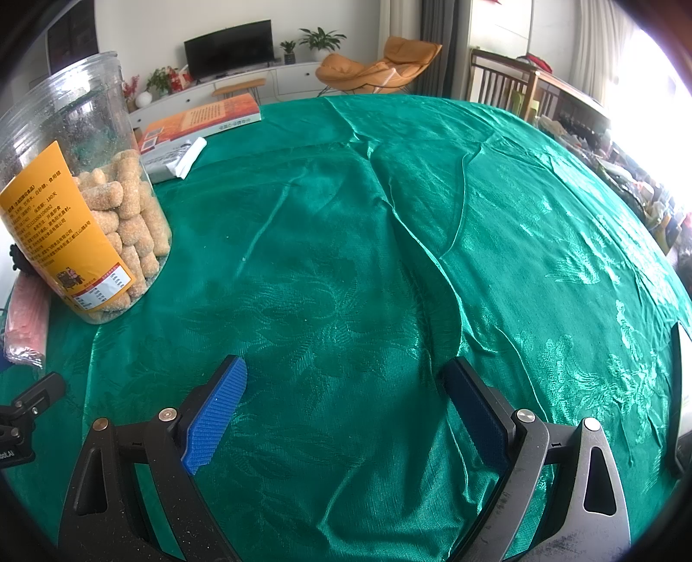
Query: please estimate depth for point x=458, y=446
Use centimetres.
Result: The depth is 9.0 centimetres.
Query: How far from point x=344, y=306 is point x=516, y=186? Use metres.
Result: About 0.222 metres, straight-line.
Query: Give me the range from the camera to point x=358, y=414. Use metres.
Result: Approximately 0.103 metres.
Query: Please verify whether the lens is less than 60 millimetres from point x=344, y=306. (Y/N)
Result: N
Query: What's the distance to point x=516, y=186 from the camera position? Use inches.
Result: 8.4 inches from the camera.
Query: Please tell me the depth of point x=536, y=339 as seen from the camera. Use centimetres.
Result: It's about 11.8 centimetres away.
